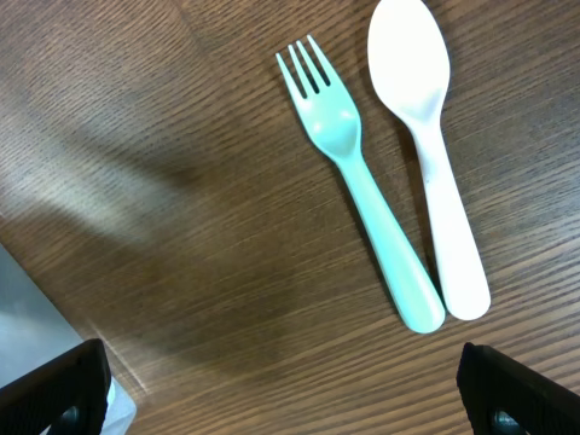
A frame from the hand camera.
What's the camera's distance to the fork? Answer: About 0.186 m.
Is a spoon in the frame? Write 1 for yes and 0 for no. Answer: 1
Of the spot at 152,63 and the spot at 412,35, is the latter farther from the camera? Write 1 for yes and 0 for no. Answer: 0
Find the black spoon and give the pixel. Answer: Not visible.
